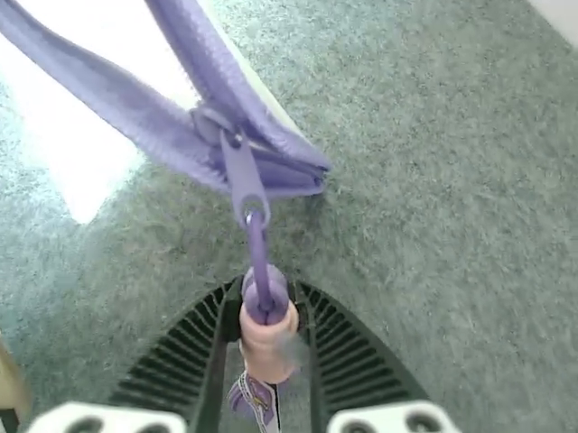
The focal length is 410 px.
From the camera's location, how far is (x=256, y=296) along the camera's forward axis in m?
0.117

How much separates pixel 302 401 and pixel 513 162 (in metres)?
0.237

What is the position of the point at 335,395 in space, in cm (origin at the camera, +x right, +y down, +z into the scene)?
(0.8, 3.6, 8.3)

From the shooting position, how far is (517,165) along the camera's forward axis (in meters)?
0.317

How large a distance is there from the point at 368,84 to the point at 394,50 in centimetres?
4.5

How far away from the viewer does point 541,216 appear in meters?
0.302

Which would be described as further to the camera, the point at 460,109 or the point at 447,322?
the point at 460,109

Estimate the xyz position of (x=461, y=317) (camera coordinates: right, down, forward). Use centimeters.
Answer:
(10.5, 6.5, 26.2)

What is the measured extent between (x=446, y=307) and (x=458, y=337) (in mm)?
20

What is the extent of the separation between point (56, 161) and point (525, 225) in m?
0.322

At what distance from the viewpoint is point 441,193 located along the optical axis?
0.971 ft

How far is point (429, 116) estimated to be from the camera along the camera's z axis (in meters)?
0.321

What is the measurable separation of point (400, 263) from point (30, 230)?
0.228 metres

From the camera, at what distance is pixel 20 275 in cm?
22.9

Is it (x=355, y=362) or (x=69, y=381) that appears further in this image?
(x=69, y=381)

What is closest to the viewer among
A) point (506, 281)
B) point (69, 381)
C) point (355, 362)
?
point (355, 362)

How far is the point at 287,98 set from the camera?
1.001 feet

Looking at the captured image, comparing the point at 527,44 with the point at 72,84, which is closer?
the point at 72,84

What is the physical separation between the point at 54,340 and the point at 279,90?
0.714ft

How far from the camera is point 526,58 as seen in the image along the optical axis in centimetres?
36.5

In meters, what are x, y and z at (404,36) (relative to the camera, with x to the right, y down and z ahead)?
(0.091, -0.155, 0.349)

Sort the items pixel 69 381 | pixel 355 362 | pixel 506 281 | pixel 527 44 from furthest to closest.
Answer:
1. pixel 527 44
2. pixel 506 281
3. pixel 69 381
4. pixel 355 362

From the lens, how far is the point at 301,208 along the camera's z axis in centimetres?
27.3
